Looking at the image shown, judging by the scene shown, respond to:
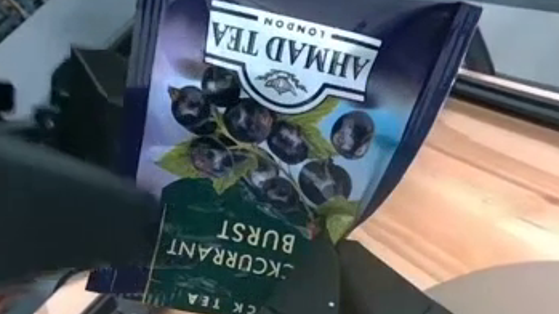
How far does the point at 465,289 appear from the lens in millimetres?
421

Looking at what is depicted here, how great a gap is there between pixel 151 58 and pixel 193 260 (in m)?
0.040

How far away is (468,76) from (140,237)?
1.743 feet

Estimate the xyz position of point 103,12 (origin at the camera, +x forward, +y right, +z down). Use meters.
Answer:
(0.964, -0.324, -0.266)

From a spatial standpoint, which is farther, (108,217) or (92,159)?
(92,159)

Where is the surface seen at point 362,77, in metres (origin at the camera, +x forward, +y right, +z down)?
(0.097, 0.015, -0.015)

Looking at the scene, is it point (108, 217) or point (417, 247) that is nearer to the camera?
point (108, 217)

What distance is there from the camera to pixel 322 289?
0.261 feet

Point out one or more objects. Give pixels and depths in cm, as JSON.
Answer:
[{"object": "glossy dark blue blackcurrant sachet", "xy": [273, 124], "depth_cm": 9.9}]

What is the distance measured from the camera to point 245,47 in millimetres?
95

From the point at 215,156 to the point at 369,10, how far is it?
1.55 inches

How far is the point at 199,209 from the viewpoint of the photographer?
0.103 metres

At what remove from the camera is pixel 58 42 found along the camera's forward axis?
0.987 meters

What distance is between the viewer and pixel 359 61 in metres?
0.096

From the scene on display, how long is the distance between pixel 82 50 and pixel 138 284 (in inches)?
3.85

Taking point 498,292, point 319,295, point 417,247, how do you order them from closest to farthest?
point 319,295
point 498,292
point 417,247

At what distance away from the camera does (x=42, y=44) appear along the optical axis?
40.94 inches

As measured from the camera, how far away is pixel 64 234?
0.087 metres
